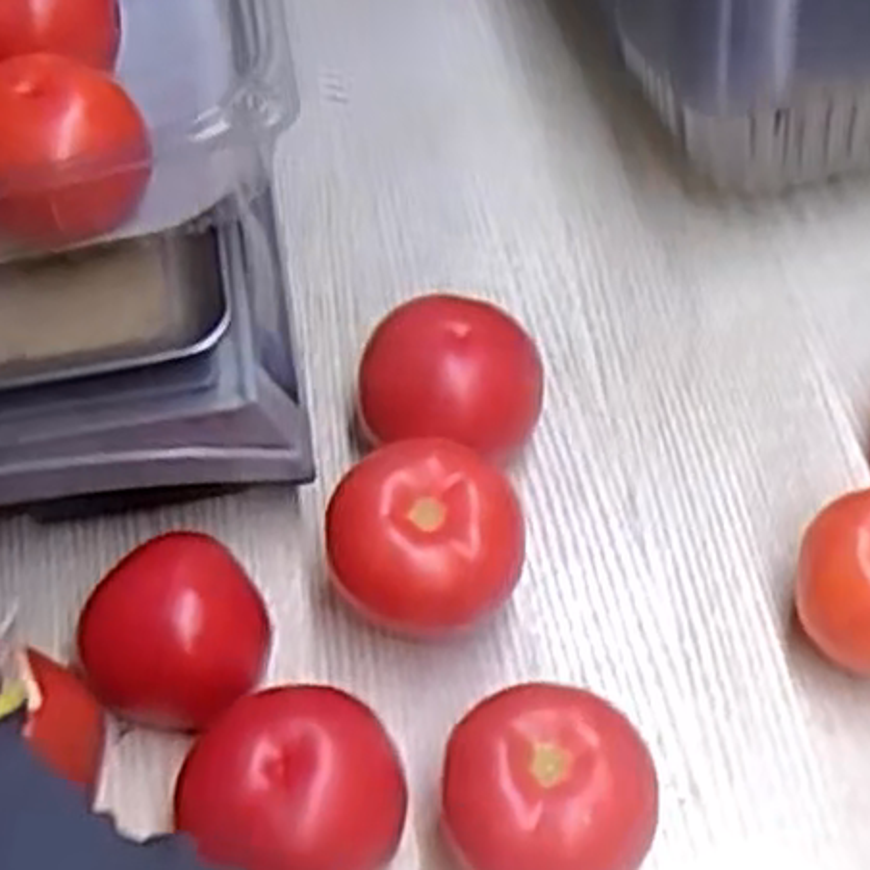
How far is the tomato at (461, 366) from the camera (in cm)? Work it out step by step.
Edge pixels: (357, 376), (544, 376)
Physical size ≈ 7.7 cm
Size in pixels = 544 - 357 = 187 px
Focal length ≈ 1350 px
Distance from the camera = focal length * physical size / size in pixels = 1350 * 7.7 / 187 = 55.6 cm
